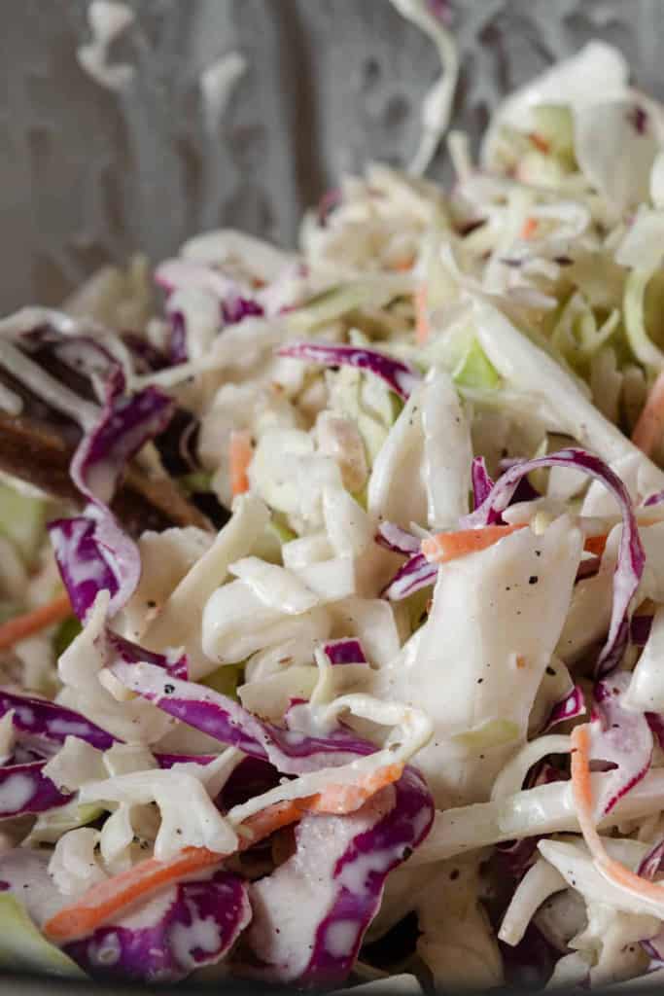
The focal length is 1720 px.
Estimate the extra distance from the camera to the spot at pixel x=7, y=666 compared with the shredded carrot seen at x=202, y=857. -> 5.6 centimeters.
Tell me if the white cabbage rib seen at x=486, y=655 is nearer to the camera than 30 centimeters. Write 1 for yes and 0 for no. -> 1
Does the gap between the lens and the shredded red cabbage seen at x=237, y=723 exceed 14 centimeters? Write 1 for yes and 0 for no. -> 1
Between the spot at pixel x=96, y=716 and the spot at pixel x=603, y=775, what's the distance? -> 6.9 centimeters.
